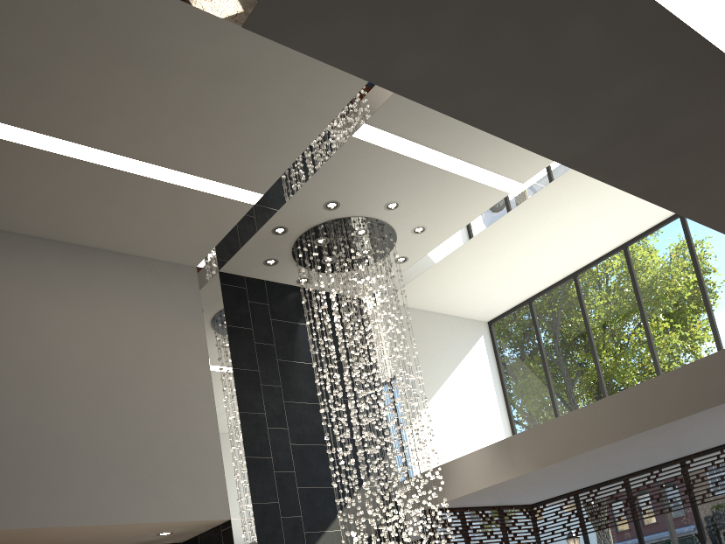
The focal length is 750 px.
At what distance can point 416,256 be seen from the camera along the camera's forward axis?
10.3 metres

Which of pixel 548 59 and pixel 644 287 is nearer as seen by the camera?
pixel 548 59

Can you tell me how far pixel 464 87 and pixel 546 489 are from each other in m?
8.58

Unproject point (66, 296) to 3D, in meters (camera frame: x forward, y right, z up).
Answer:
(8.29, -3.14, -0.28)

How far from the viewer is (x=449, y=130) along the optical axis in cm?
808

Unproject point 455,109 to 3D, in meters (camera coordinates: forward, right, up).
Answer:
(2.58, 0.29, 0.49)

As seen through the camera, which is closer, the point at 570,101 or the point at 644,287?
the point at 570,101

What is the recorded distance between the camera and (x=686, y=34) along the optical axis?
8.07ft

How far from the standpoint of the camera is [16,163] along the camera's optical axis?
741 centimetres

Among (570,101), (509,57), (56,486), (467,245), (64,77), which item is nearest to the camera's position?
(509,57)

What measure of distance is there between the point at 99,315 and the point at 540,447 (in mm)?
5163

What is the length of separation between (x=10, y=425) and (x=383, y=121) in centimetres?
461

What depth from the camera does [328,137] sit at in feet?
25.7

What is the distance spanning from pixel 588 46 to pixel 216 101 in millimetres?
5165

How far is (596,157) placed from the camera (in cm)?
295

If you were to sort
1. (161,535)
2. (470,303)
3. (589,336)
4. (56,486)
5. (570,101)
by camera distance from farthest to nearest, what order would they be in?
(470,303), (589,336), (161,535), (56,486), (570,101)

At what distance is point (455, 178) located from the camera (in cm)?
883

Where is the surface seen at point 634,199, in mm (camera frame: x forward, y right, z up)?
(9920, 3403, 866)

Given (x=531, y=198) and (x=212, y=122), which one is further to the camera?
(x=531, y=198)

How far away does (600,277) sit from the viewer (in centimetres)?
1117

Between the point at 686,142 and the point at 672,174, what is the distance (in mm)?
207

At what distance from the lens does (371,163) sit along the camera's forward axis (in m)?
8.33

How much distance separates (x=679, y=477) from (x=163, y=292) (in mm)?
6933
